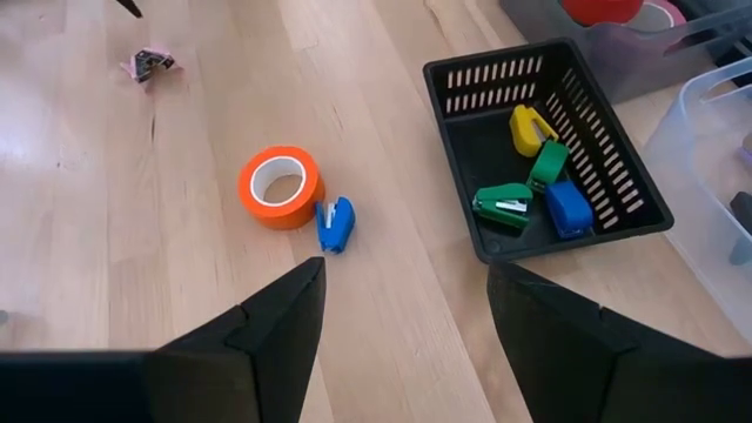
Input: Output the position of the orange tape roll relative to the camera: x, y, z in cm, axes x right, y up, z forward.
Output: (-7.6, 1.9, 30.6)
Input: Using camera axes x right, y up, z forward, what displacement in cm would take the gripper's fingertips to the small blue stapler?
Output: (-3.8, 0.9, 16.1)
